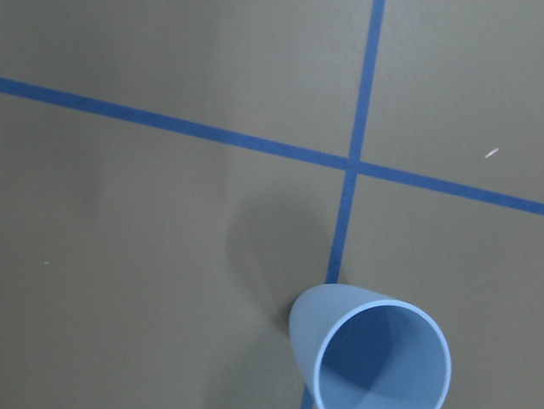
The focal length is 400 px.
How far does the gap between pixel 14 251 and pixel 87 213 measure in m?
0.05

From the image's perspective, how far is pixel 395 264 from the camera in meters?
0.32

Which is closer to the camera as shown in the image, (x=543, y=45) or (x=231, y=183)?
(x=231, y=183)

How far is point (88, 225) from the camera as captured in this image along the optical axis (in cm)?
28.0

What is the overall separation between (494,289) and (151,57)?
329 mm

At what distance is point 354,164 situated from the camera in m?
0.31

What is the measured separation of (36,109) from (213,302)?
0.600 feet

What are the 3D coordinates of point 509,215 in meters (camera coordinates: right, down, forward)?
(0.200, 0.009, 0.336)

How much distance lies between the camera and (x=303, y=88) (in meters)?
0.30

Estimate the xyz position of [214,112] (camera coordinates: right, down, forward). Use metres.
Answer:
(-0.042, -0.068, 0.294)

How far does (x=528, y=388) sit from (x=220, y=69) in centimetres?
36.9

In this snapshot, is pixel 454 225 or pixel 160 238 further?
pixel 454 225

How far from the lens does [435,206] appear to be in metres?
0.33

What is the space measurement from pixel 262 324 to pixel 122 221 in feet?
0.42

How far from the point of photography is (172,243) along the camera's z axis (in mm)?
290

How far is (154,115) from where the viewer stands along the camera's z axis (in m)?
0.29

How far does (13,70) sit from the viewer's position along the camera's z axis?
0.27m

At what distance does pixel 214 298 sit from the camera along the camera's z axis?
0.970 ft

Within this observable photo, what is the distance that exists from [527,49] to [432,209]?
0.16m

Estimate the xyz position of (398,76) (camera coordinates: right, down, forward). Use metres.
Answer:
(0.101, -0.101, 0.317)

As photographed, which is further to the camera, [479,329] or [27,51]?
[479,329]
